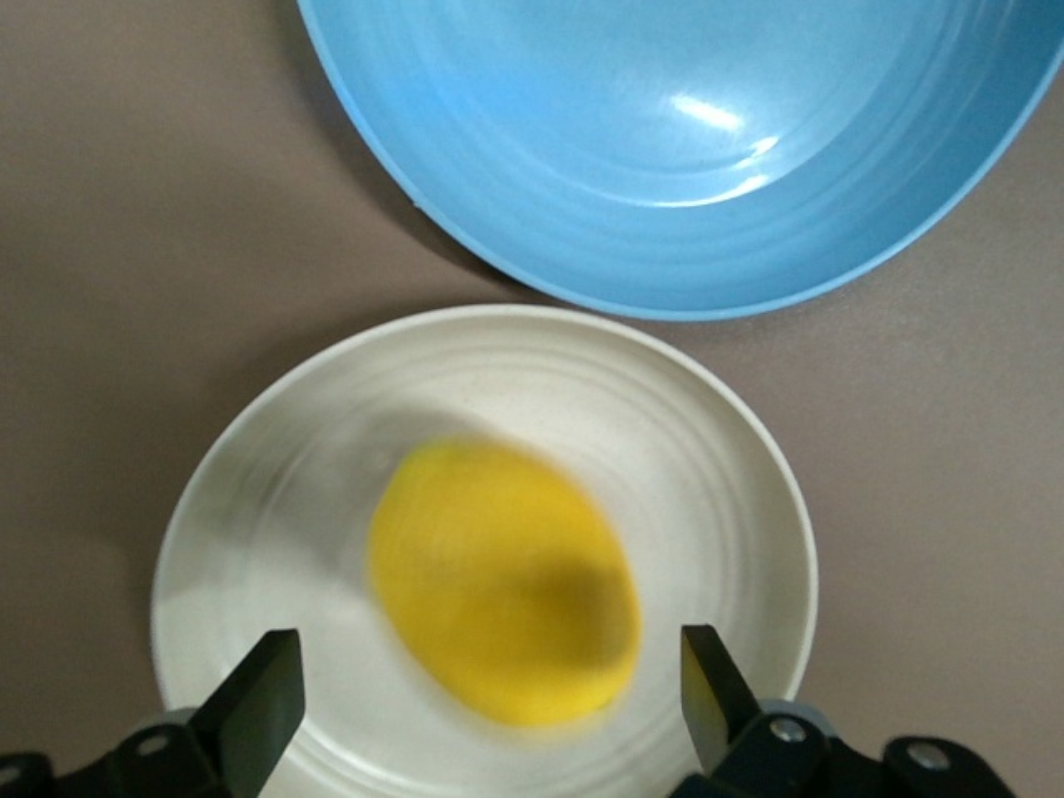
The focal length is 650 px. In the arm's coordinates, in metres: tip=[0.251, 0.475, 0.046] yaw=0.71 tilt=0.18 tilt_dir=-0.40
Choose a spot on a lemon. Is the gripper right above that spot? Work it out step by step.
Lemon: at (507, 582)
Going straight down, the gripper lands at: (490, 562)
Error right in the picture ≈ 0.006 m
Error up in the picture ≈ -0.007 m
Picture right, in the arm's axes = (cos(yaw), sin(yaw)) = (cos(0.71), sin(0.71)) = (0.758, 0.652)
Picture up, in the arm's axes = (-sin(yaw), cos(yaw)) = (-0.652, 0.758)
Move = error right × picture right + error up × picture up = 0.006 × (0.758, 0.652) + (-0.007) × (-0.652, 0.758) = (0.009, -0.001) m
Goal = tip + move = (0.251, 0.475) + (0.009, -0.001) = (0.260, 0.474) m
Length of the move = √(0.009² + (-0.001)²) = 0.009 m
Lined up (within 0.02 m)? 0.009 < 0.02, so yes
